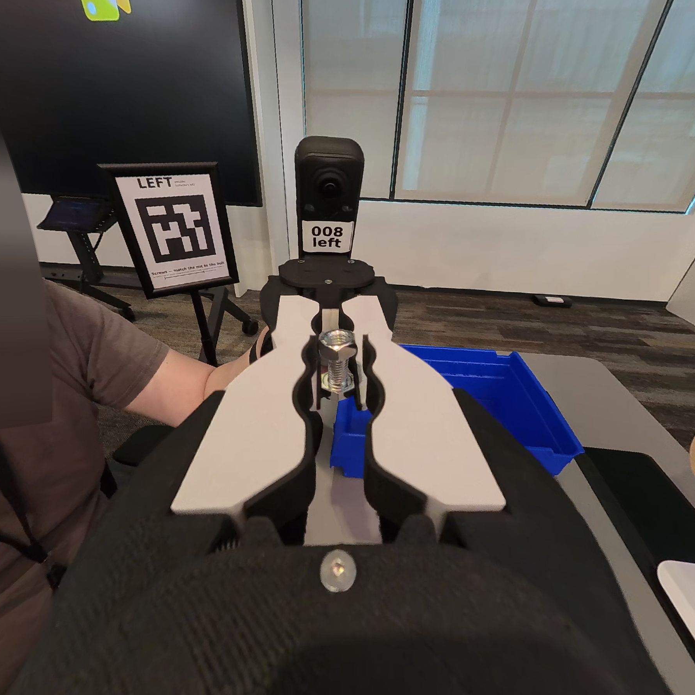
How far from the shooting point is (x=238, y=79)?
1.099 meters

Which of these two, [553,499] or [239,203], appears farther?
[239,203]

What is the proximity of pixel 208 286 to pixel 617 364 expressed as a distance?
241.1cm

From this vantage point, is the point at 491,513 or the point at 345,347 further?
the point at 345,347

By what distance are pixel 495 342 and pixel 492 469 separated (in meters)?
2.369

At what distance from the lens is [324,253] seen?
0.854 ft

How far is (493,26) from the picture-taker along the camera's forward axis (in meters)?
2.100

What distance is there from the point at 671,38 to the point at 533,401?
310.8cm

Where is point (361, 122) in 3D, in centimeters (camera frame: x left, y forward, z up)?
(-9.5, 243.2, 171.6)

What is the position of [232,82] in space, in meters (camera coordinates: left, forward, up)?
(0.405, 1.104, 0.923)

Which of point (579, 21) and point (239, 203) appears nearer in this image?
point (239, 203)

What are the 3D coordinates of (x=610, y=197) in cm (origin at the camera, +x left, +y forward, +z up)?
(-204.1, 249.5, 116.2)

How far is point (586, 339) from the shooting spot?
7.537 ft

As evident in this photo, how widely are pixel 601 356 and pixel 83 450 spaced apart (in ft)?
8.611

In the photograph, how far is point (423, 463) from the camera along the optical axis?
7.2 centimetres

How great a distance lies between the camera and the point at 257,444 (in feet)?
0.251

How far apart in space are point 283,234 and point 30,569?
2678mm

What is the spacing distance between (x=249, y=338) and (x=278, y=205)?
115.5 centimetres

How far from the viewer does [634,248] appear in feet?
8.536

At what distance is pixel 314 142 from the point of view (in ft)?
0.656

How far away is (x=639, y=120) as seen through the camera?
88.58 inches

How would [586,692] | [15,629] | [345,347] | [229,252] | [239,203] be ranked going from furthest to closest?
[239,203] > [229,252] > [15,629] > [345,347] > [586,692]

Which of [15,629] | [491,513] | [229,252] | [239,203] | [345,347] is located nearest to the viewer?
[491,513]
